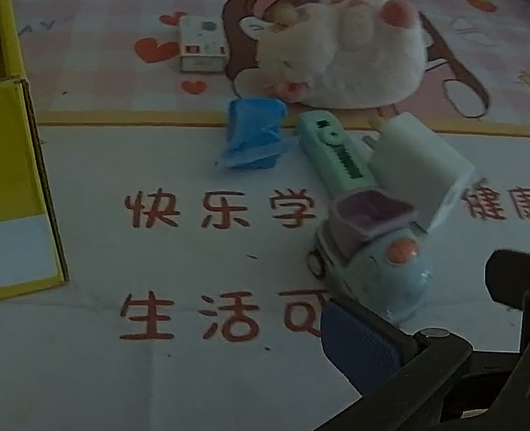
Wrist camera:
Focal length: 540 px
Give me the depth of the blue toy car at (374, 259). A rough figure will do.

Looks like 23cm.

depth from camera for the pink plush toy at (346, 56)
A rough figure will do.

Around 31cm.

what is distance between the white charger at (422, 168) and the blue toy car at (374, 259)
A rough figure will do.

Best guess: 7cm.

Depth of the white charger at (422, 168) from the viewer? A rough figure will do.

27cm, roughly.

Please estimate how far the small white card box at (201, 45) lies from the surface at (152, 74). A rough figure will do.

4cm or so.

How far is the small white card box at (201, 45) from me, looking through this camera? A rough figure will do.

Estimated at 35cm.

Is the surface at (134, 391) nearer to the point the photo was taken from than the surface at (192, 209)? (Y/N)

Y

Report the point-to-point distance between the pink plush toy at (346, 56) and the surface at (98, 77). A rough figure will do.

Just about 16cm.

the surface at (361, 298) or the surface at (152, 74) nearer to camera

The surface at (361, 298) is nearer the lens.

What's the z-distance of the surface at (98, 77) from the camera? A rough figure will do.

Looks like 34cm.

